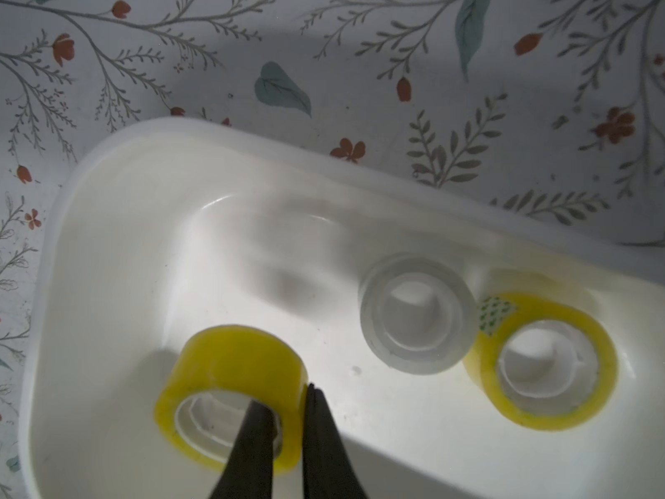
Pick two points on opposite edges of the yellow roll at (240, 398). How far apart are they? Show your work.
True span: about 4.4 cm
Opposite edges: (161, 392), (304, 404)
Span in pixels = sqrt((304 - 161)^2 + (404 - 392)^2) = 144 px
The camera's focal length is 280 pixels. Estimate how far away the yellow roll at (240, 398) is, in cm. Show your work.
Depth = focal length * true span / span in pixels = 280 * 4.4 / 144 = 8.6 cm
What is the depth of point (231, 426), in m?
0.10
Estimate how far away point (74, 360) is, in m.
0.12
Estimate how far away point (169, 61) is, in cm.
14.7
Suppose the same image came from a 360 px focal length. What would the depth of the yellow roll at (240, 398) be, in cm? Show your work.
Depth = focal length * true span / span in pixels = 360 * 4.4 / 144 = 11.0 cm
